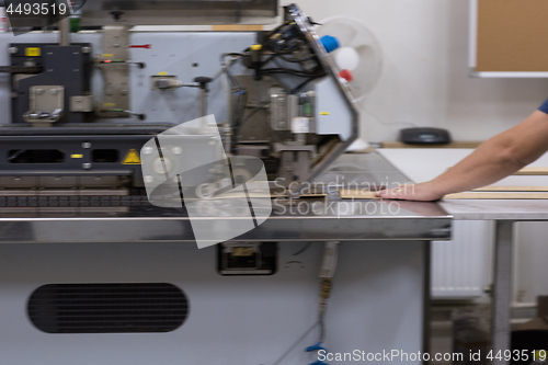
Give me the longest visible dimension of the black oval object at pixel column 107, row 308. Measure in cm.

It comes to about 45.8 centimetres.

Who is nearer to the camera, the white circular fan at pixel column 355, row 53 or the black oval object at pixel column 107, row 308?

The black oval object, by the look of it.

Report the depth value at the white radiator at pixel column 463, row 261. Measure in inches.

About 112.9 inches from the camera.

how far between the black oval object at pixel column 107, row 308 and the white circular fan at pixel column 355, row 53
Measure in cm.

Around 140.0 centimetres, point to point.

